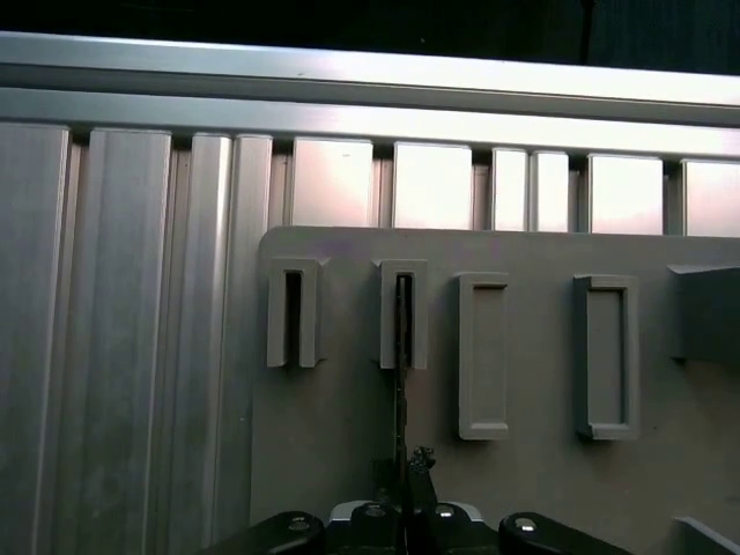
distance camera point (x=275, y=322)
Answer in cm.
14.7
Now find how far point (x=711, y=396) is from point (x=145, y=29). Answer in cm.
118.7
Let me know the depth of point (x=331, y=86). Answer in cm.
18.0
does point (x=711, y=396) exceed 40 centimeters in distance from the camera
No
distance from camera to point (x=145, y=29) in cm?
98.9
